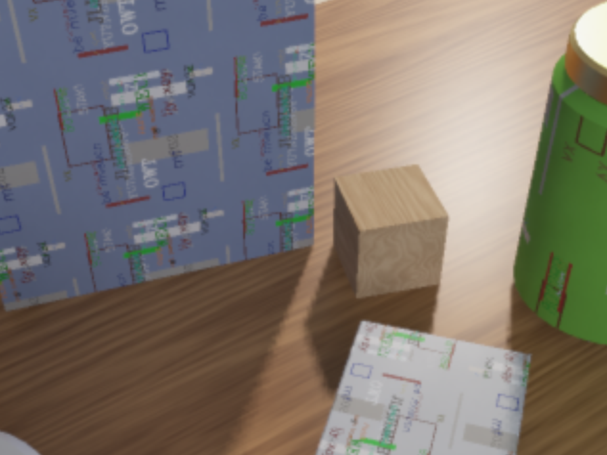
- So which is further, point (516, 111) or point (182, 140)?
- point (516, 111)
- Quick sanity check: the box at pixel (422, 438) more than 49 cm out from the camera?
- Nope.
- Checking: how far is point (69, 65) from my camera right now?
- Roughly 37.6 cm.
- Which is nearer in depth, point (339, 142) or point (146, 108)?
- Point (146, 108), I think.
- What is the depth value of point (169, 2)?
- Its depth is about 37.4 cm.
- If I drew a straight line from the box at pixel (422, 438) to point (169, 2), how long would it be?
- Around 20.1 cm, point to point.
